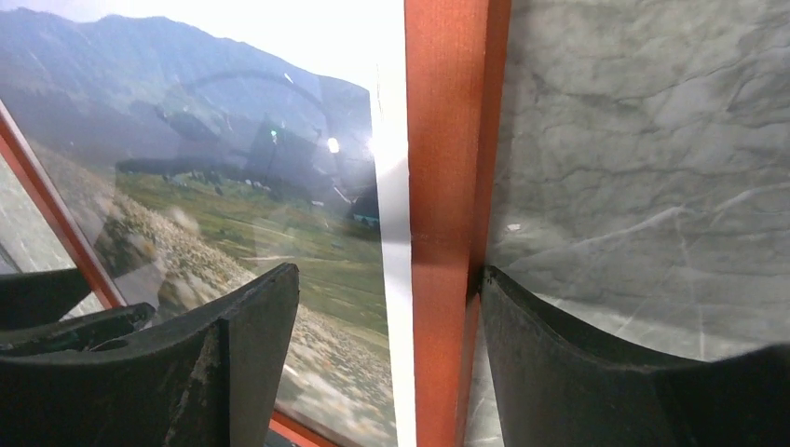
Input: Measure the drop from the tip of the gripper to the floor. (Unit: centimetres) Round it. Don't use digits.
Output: two centimetres
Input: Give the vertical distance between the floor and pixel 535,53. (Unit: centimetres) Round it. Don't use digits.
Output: zero centimetres
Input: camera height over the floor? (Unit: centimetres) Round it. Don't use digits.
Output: eleven centimetres
